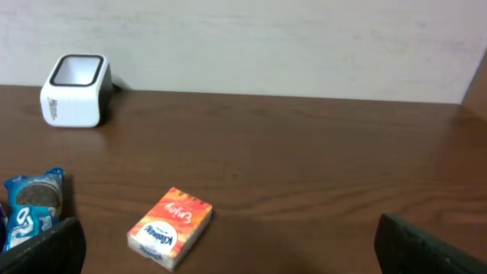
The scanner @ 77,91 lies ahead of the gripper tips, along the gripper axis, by 34.3 centimeters.
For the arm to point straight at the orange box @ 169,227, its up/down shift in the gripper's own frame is 11.5 centimeters down.
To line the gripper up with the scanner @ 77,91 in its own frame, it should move 22.3 centimeters left and 4.3 centimeters down.
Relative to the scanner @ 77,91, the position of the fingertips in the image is lower.
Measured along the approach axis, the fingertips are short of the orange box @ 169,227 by 13.7 centimeters.
